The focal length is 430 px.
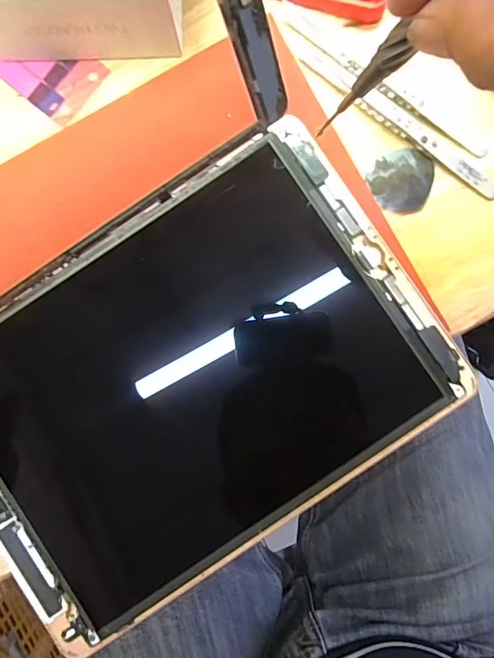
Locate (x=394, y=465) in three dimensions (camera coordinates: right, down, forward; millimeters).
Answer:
(135, 125, 391)

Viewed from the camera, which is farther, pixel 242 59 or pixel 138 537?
pixel 138 537

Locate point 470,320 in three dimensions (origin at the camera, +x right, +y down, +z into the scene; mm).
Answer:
(119, -4, 227)

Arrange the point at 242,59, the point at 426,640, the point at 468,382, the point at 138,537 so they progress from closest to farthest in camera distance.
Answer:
the point at 242,59, the point at 468,382, the point at 426,640, the point at 138,537

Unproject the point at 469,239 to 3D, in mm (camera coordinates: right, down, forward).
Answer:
(120, -48, 230)

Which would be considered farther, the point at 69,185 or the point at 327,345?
the point at 327,345

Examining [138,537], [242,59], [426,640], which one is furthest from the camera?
[138,537]

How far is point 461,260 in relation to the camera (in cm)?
23.0

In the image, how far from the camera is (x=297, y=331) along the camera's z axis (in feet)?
1.480

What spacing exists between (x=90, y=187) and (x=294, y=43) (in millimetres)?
134

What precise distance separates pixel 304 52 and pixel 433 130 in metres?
0.081

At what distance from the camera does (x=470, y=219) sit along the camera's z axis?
0.754 ft

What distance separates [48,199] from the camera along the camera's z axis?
8.90 inches

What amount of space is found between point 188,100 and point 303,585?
438mm

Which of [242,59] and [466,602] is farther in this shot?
[466,602]

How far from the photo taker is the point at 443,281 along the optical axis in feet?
0.748

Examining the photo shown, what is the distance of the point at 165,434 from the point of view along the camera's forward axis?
1158 mm

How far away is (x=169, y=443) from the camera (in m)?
1.159

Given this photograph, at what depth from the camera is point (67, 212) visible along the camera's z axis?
0.227 metres

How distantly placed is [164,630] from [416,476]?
0.245 meters

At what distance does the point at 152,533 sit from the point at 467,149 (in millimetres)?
1146

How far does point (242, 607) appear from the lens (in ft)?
1.202

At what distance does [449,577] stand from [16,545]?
348mm
